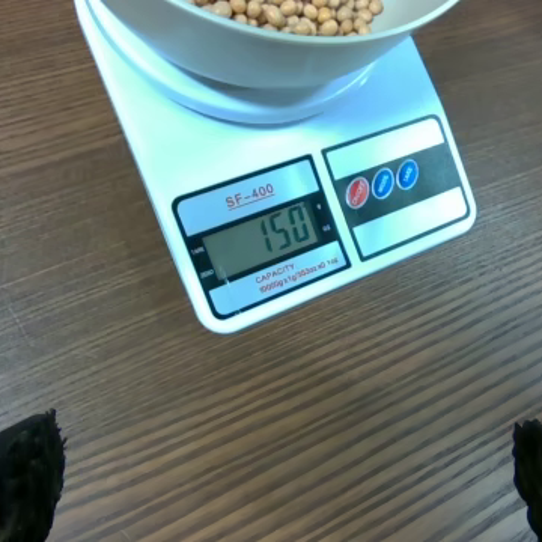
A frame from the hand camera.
Query: Compute the left/right, up/down and forward/back components of the move to the scale at (307, 187), in the hand frame. Measure in meters. Use a full sentence.
Result: To touch the scale at (307, 187), the robot must shift its gripper 0.003 meters right, 0.009 meters up and 0.147 meters forward.
Query: Can you tell how far the display at (274, 234) is from the camera? Measure in meters. Use a full sentence.
Result: The display at (274, 234) appears at a camera distance of 0.218 meters.
Query: How should I move, left or right, to get my gripper in line with the display at (274, 234)? Use a full sentence.
Result: With respect to the fingers, the display at (274, 234) is located on the left.
